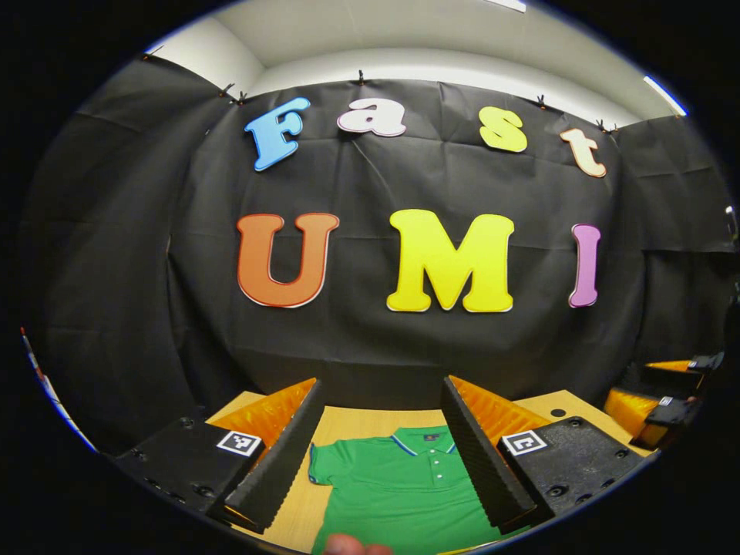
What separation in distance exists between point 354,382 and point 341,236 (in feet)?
1.448

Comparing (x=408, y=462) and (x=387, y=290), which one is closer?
(x=408, y=462)

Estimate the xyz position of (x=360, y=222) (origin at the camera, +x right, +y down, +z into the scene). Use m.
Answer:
(-0.026, -0.162, 0.622)

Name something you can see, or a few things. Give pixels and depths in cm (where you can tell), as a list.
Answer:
- wooden table [360, 422]: 53.2 cm
- green polo shirt [401, 485]
- black cloth wall [375, 339]: 60.5 cm

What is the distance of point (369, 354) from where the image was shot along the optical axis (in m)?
0.603

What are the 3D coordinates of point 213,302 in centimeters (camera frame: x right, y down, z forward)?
(-45.9, 7.9, 61.6)

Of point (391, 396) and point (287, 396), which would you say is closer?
point (287, 396)

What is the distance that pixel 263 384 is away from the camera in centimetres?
62.9

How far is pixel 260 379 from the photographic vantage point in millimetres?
628

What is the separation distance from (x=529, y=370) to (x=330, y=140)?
976mm

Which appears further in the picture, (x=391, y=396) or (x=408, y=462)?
(x=391, y=396)

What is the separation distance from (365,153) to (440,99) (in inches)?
14.63

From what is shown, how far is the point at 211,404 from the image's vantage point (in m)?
0.608

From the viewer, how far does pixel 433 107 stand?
1.976ft

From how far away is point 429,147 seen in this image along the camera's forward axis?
1.980 ft

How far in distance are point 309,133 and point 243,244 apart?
0.432 meters

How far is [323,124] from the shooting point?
0.629m

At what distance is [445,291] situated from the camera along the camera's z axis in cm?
60.3
